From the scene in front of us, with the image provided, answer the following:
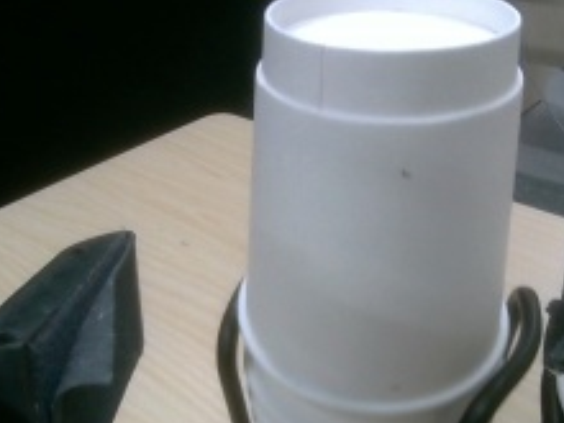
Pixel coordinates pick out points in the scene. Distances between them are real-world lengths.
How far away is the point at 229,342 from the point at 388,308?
70mm

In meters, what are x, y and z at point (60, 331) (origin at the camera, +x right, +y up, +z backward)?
(-0.027, -0.015, -0.069)

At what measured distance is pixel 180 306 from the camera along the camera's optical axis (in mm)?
376

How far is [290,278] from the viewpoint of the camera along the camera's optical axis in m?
0.15

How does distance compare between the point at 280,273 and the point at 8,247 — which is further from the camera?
the point at 8,247

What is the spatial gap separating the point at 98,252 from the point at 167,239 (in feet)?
1.20

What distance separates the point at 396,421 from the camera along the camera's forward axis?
0.514 ft

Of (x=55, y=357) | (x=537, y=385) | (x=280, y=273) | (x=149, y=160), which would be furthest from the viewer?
(x=149, y=160)

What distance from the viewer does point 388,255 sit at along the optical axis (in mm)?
131

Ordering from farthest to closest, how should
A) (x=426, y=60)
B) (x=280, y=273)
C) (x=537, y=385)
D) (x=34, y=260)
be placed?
1. (x=34, y=260)
2. (x=537, y=385)
3. (x=280, y=273)
4. (x=426, y=60)

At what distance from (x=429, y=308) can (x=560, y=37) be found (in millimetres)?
1436

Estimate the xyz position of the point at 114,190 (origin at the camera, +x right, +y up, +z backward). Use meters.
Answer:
(-0.155, 0.019, -0.519)

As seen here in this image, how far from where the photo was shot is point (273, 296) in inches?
6.08

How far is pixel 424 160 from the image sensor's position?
121 millimetres

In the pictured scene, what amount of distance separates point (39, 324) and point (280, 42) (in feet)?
0.27

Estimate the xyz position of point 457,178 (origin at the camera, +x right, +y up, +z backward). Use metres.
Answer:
(0.040, 0.007, -0.125)

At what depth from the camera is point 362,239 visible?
0.13 metres

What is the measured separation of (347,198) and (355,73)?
0.03 meters

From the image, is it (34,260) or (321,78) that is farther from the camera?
(34,260)

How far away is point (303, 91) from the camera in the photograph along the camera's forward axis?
12.3cm

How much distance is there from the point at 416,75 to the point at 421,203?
0.03 m

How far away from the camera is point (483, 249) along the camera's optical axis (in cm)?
13.9

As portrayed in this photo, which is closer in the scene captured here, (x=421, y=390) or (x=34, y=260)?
(x=421, y=390)
